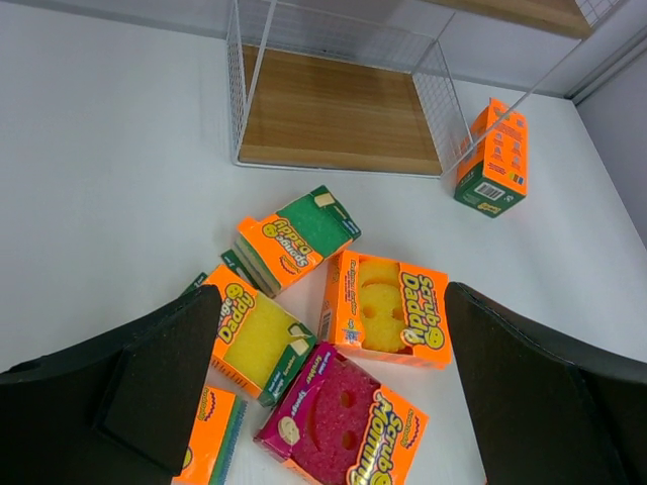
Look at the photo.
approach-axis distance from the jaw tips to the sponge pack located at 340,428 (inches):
0.7
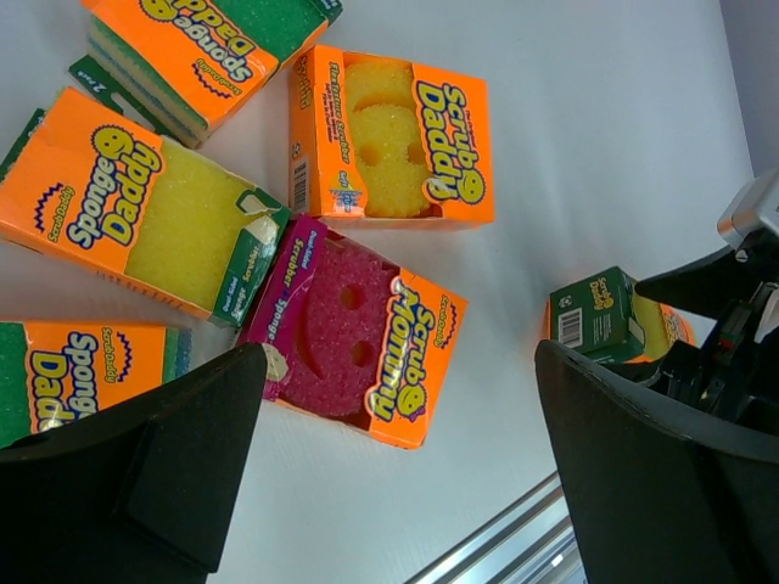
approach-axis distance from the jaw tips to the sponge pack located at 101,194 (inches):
3.5
